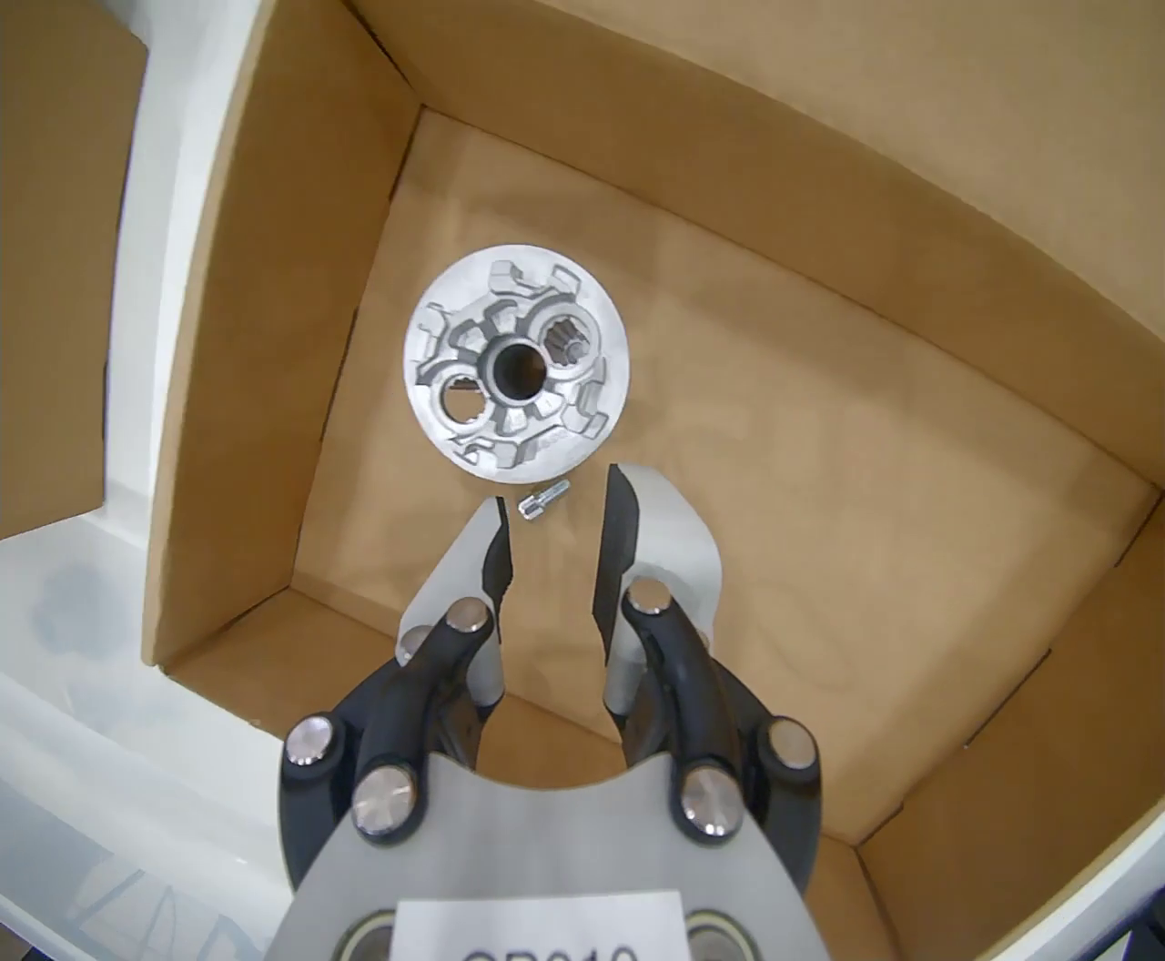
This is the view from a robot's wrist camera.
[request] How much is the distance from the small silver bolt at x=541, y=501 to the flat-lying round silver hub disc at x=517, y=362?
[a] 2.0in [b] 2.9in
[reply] b
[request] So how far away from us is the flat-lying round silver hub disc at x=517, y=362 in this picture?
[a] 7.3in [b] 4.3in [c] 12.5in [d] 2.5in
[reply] b
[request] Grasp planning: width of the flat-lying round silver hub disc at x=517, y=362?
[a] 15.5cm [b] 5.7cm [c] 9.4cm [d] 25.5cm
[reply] b
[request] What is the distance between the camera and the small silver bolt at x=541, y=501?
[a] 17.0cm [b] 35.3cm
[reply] a
